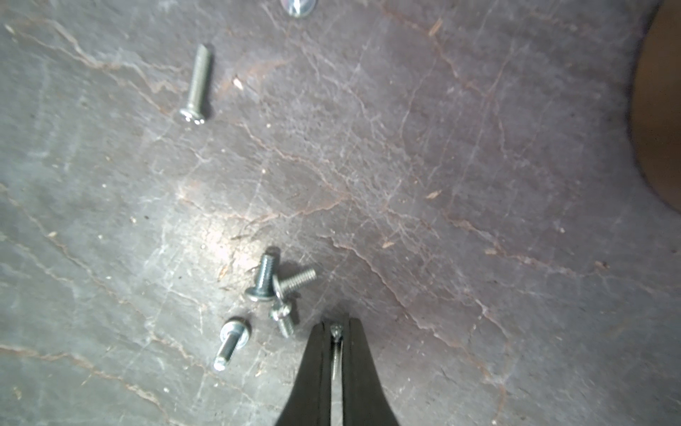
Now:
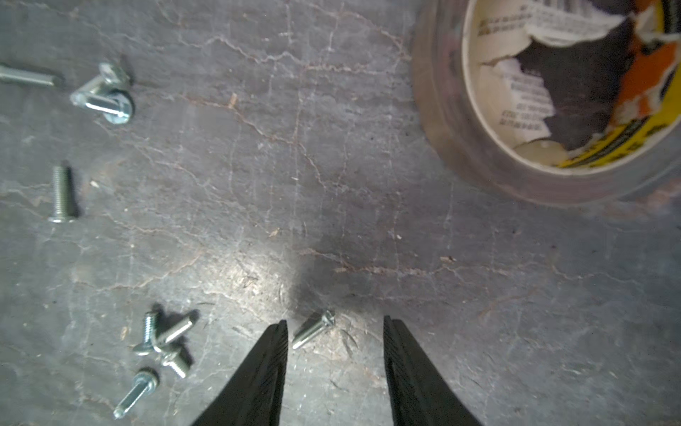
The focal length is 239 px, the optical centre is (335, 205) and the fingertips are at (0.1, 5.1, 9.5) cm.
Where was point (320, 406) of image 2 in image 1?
[421, 393]
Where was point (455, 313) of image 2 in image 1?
[589, 322]
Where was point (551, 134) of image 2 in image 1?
out of view
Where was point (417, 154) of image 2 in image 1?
[612, 144]
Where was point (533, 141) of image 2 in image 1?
out of view
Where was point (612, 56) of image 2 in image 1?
out of view
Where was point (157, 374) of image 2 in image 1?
[250, 327]
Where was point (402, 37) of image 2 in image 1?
[642, 8]
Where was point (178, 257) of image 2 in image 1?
[315, 197]
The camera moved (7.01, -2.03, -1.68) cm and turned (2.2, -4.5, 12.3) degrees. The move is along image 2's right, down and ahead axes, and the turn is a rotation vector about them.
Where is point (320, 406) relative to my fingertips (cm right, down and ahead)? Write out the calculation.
In image 1: (421, 393)
Lens distortion: small
With the camera's turn undone = (421, 393) rotated by (-2.2, 4.5, -12.3) degrees = (488, 390)
Disparity in x = 488 - 320 = 168 px
Pixels from centre = 488 - 335 = 153 px
Depth = (focal length * move right - pixels from centre * move ahead) / disparity = (239 * 7.01 - 153 * (-1.68)) / 168 = (1675.39 - (-257.04)) / 168 = 1932.43 / 168 = 11.5 cm
Right of the camera ~ -0.7 cm
Down from the camera ~ 9.0 cm
From the fingertips = (right, down, depth) - fingertips = (-0.7, 9.0, 11.5) - (0.1, 5.1, 9.5) = (-0.8, 3.9, 2.0) cm
Between the fingers? no
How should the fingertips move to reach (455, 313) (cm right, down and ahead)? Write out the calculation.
In image 1: (589, 322)
Lens distortion: small
With the camera's turn undone = (589, 322) rotated by (-2.2, 4.5, -12.3) degrees = (661, 280)
Disparity in x = 661 - 455 = 206 px
Pixels from centre = 661 - 335 = 326 px
Depth = (focal length * move right - pixels from centre * move ahead) / disparity = (239 * 7.01 - 326 * (-1.68)) / 206 = (1675.39 - (-547.68)) / 206 = 2223.07 / 206 = 10.8 cm
Right of the camera ~ 5.5 cm
Down from the camera ~ 4.5 cm
From the fingertips = (right, down, depth) - fingertips = (5.5, 4.5, 10.8) - (0.1, 5.1, 9.5) = (5.4, -0.6, 1.3) cm
Between the fingers? no
